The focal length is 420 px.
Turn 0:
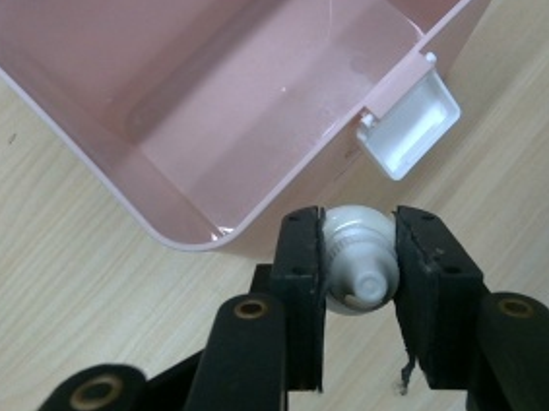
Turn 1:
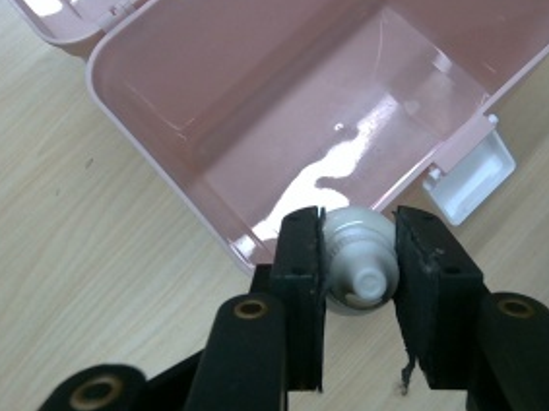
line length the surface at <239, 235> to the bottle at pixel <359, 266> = 0.227 m
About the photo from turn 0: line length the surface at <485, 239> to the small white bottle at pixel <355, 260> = 0.220 m
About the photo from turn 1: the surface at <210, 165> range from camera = 0.333 m
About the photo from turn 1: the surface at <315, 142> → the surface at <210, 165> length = 0.083 m
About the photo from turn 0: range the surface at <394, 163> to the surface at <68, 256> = 0.235 m
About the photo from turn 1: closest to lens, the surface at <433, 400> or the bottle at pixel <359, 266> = The bottle at pixel <359, 266>
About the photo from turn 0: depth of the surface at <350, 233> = 0.091 m
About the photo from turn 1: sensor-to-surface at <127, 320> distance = 0.320 m
